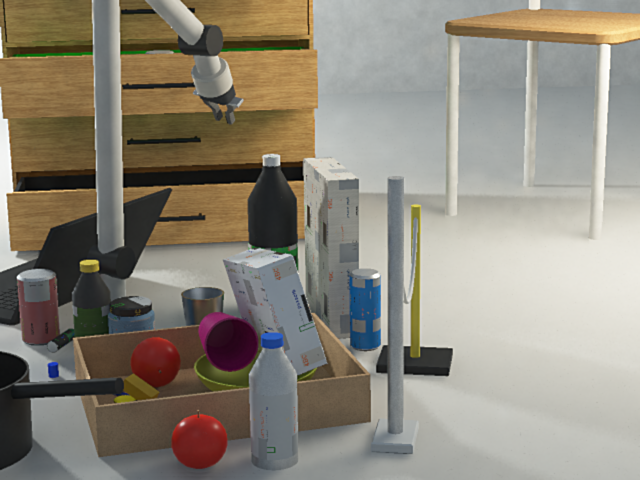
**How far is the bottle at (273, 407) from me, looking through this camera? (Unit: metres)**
~1.73 m

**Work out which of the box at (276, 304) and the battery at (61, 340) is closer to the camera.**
The box

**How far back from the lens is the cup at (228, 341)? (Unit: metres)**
~2.08 m

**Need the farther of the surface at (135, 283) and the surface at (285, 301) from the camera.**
The surface at (135, 283)

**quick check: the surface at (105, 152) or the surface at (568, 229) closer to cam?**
The surface at (105, 152)

